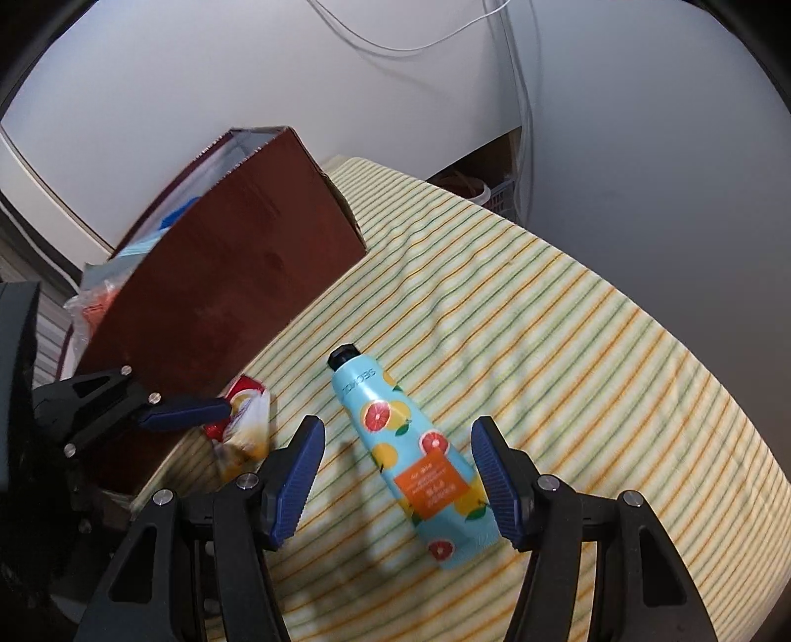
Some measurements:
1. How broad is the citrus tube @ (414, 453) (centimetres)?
3 cm
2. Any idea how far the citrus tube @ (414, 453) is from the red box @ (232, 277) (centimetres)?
12 cm
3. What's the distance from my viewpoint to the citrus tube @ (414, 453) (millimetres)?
111 mm
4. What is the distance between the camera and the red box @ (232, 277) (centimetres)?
14 cm
